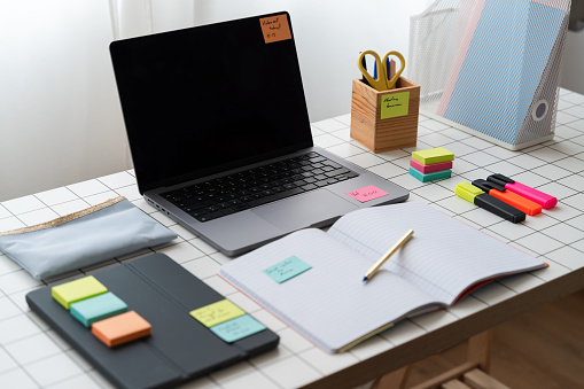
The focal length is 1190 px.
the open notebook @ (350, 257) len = 0.35 m
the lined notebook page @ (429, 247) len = 0.24 m
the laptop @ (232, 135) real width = 0.36 m
